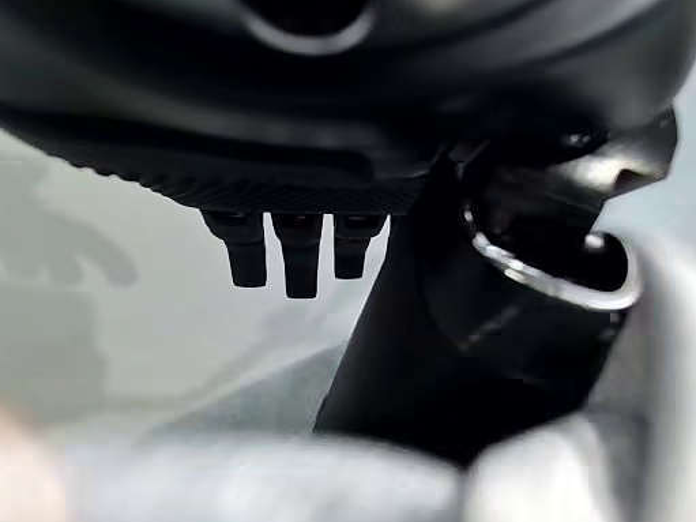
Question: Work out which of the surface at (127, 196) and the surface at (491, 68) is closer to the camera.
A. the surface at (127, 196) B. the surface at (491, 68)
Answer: B.

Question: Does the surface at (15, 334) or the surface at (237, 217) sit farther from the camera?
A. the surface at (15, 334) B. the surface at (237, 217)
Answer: A.

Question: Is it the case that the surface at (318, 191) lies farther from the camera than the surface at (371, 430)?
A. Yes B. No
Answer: B.

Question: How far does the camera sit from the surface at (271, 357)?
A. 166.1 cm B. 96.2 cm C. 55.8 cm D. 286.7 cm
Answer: C.

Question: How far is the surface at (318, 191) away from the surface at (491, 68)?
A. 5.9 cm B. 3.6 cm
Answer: B.

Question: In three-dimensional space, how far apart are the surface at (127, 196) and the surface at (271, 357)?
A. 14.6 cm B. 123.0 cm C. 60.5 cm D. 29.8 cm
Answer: D.

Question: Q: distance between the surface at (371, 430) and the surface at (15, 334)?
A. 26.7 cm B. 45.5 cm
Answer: B.

